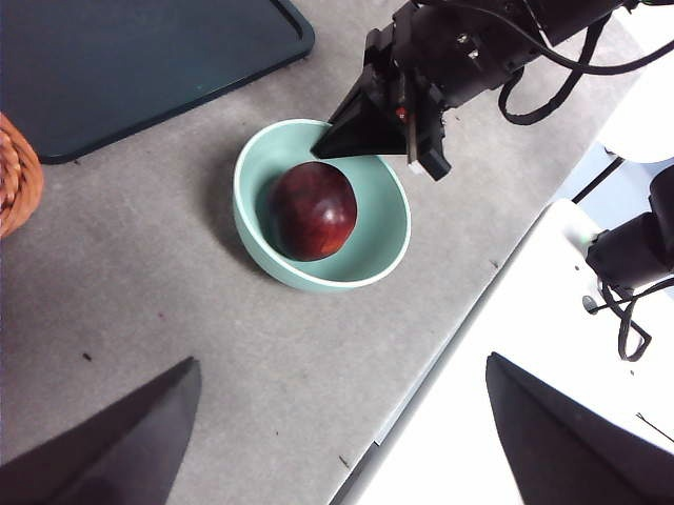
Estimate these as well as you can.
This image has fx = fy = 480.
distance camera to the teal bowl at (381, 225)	34.2 cm
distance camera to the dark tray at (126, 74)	33.5 cm
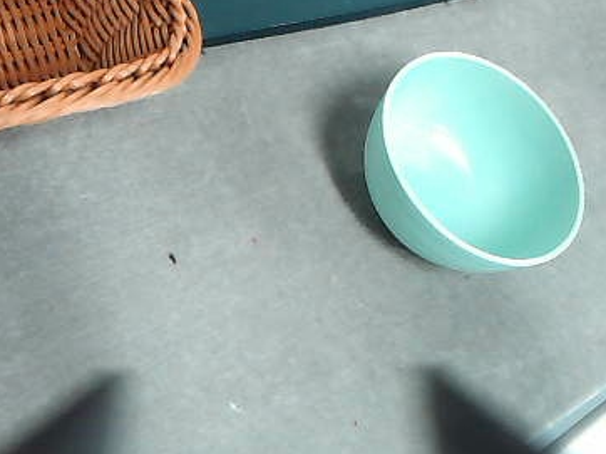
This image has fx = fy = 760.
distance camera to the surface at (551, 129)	42.3 cm
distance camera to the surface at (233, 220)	37.1 cm
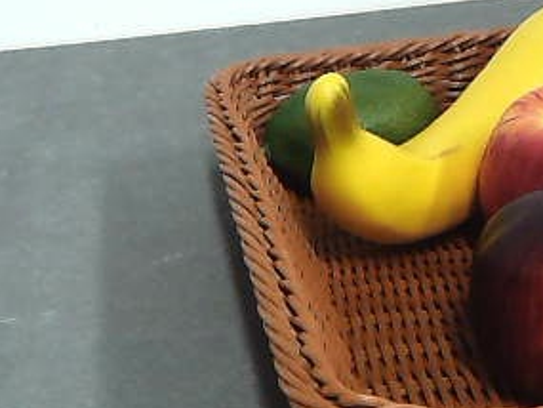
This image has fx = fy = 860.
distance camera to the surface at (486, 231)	29.6 cm
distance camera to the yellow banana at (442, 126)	39.2 cm
